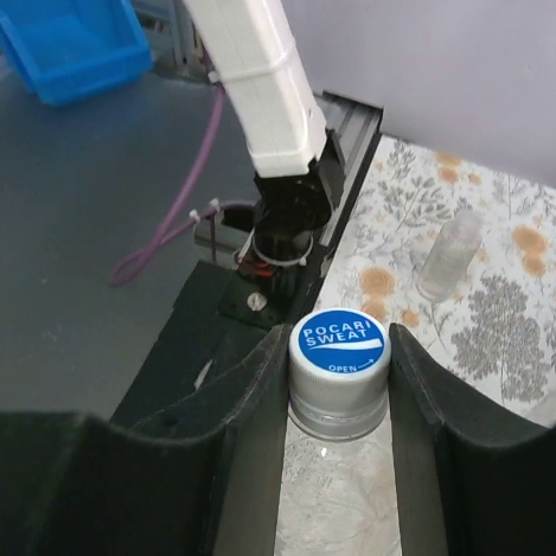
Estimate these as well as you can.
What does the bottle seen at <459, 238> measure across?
Just about 4.0 cm.
